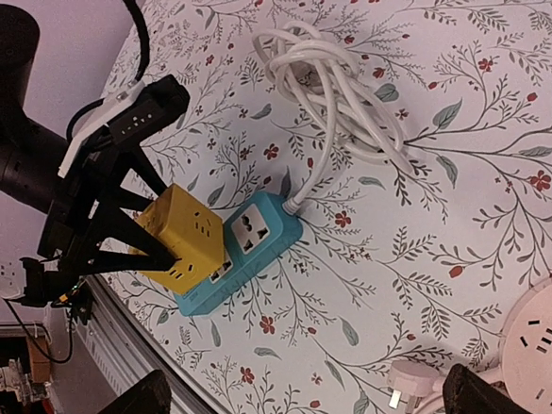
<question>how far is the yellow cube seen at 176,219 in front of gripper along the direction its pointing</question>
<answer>146 mm.</answer>
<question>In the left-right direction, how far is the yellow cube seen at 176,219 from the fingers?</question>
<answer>Left: 95 mm.</answer>
